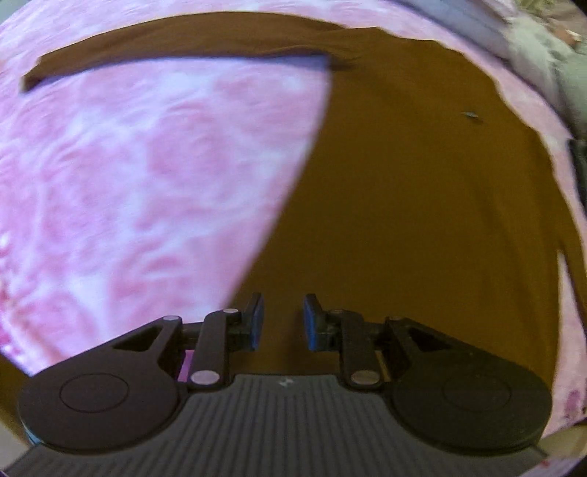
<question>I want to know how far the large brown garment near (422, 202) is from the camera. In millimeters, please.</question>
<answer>It's roughly 227 mm from the lens.</answer>
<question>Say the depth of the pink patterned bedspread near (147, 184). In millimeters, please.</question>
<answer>About 187 mm from the camera.</answer>
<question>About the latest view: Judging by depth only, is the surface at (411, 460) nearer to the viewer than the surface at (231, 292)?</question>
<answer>Yes</answer>
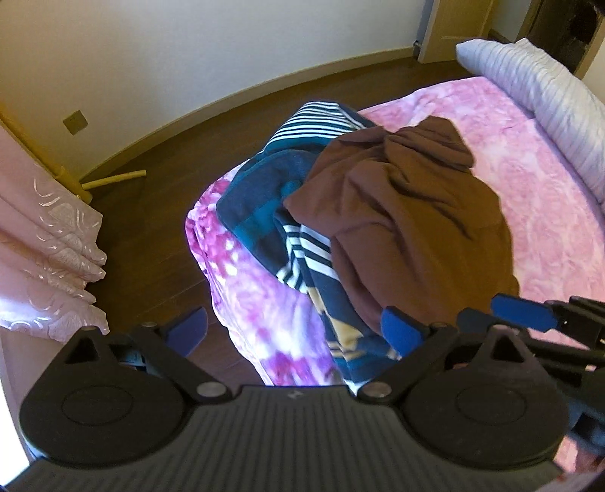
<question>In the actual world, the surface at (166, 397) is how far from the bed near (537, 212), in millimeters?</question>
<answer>It comes to 609 mm.</answer>
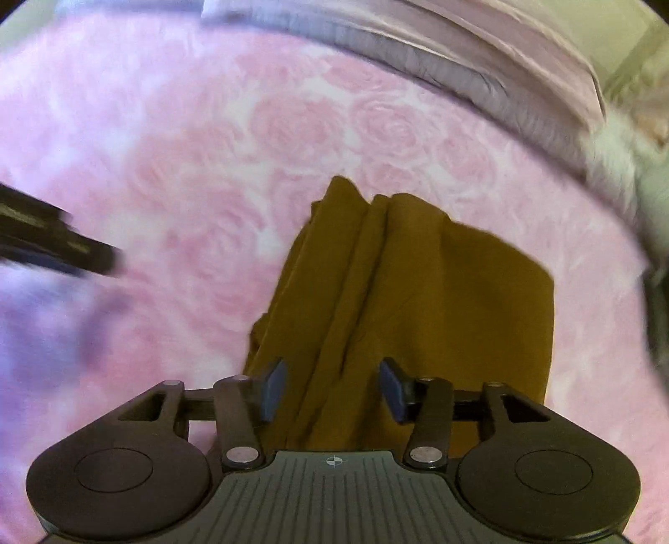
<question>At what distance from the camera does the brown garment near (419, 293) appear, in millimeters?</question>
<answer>It's about 180 mm away.</answer>
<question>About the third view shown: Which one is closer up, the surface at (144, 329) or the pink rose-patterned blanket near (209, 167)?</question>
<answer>The surface at (144, 329) is closer.</answer>
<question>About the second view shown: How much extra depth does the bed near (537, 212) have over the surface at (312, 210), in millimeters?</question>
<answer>135 mm farther.</answer>
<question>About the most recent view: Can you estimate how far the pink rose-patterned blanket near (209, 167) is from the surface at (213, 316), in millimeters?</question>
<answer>~145 mm</answer>
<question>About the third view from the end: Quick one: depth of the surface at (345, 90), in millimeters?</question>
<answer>The camera is 254 mm from the surface at (345, 90).</answer>
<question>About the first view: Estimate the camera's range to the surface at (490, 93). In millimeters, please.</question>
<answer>336 mm.</answer>
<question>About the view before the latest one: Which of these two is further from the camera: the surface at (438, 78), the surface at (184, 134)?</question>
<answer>The surface at (438, 78), by depth.</answer>
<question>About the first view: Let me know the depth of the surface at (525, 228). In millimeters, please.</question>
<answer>257 mm, roughly.</answer>
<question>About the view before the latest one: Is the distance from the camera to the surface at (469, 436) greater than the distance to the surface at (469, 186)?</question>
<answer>No</answer>
